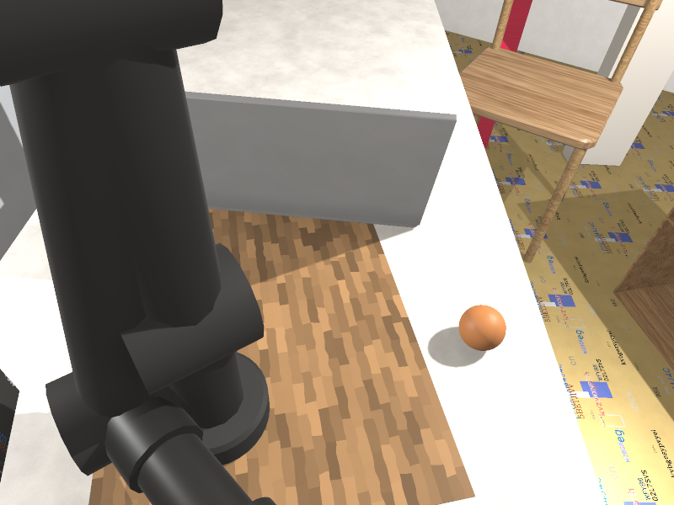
1. The ball seen at (482, 327) — depth in centimetres?
50.0
2. Estimate depth: the spot at pixel (196, 406). (in centimetres)
39.3
3. Need the closer of the spot at pixel (379, 54) and the laptop seen at (318, 157) to the camera.
laptop seen at (318, 157)
4. What is the depth value of the spot at pixel (240, 106) in centimetres?
47.4
5. Can you tell if the spot at pixel (107, 438) is more than 20cm away from the camera?
Yes.
6. Please tell me whether the spot at pixel (102, 177) or the spot at pixel (452, 156) is farther from the camera.
spot at pixel (452, 156)
